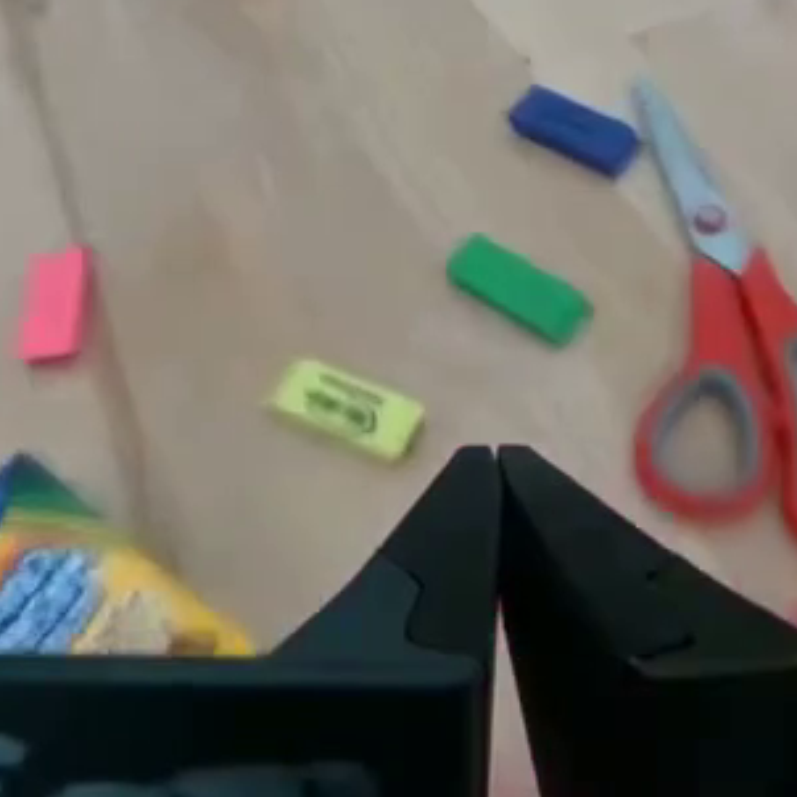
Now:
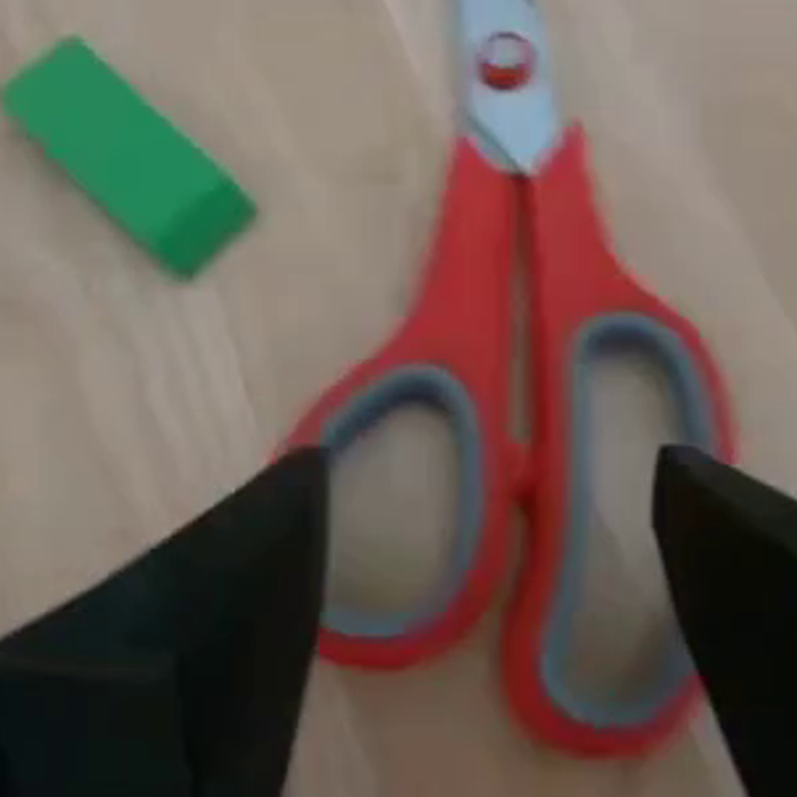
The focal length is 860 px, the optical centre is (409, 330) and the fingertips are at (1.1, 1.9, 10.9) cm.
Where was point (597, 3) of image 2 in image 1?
[752, 184]
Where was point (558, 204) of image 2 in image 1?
[759, 285]
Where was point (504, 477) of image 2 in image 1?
[767, 421]
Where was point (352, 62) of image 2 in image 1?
[621, 231]
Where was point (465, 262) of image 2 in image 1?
[716, 319]
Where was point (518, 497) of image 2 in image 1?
[775, 431]
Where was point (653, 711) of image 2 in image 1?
out of view
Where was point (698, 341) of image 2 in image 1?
out of view
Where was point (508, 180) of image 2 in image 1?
[726, 278]
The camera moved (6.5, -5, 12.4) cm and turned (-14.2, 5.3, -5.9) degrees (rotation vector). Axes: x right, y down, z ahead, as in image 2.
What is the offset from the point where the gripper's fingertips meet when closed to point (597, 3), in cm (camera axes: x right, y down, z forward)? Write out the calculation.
In image 1: (752, 184)
Lens distortion: small
With the camera's turn undone = (752, 184) rotated by (14.2, -5.3, 5.9) degrees = (708, -6)
Parallax in x = 708 − 597 = 111 px
Pixels from centre = 708 − 409 = 299 px
Depth = (focal length × move right − pixels from centre × move ahead) ÷ parallax = (860 × 6.5 − 299 × 12.4) ÷ 111 = (5590 − 3707.6) ÷ 111 = 1882.4 ÷ 111 = 17.0 cm
Right of the camera = (x − centre x) × depth ÷ focal length = (597 − 409) × 17.0 ÷ 860 = 3.7 cm
Down from the camera = (y − centre y) × depth ÷ focal length = (3 − 330) × 17.0 ÷ 860 = -6.5 cm
From the fingertips = (right, down, depth) − fingertips = (3.7, -6.5, 17.0) − (1.1, 1.9, 10.9) = (2.6, -8.4, 6.1) cm
If I closed now, would that point be between the fingertips? no
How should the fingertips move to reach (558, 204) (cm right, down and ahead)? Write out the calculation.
In image 1: (759, 285)
Lens distortion: small
With the camera's turn undone = (759, 285) rotated by (14.2, -5.3, 5.9) degrees = (695, 103)
Parallax in x = 695 − 558 = 137 px
Pixels from centre = 695 − 409 = 286 px
Depth = (focal length × move right − pixels from centre × move ahead) ÷ parallax = (860 × 6.5 − 286 × 12.4) ÷ 137 = (5590 − 3546.4) ÷ 137 = 2043.6 ÷ 137 = 14.9 cm
Right of the camera = (x − centre x) × depth ÷ focal length = (558 − 409) × 14.9 ÷ 860 = 2.6 cm
Down from the camera = (y − centre y) × depth ÷ focal length = (204 − 330) × 14.9 ÷ 860 = -2.2 cm
From the fingertips = (right, down, depth) − fingertips = (2.6, -2.2, 14.9) − (1.1, 1.9, 10.9) = (1.5, -4.1, 4.0) cm
If I closed now, would that point be between the fingertips? no
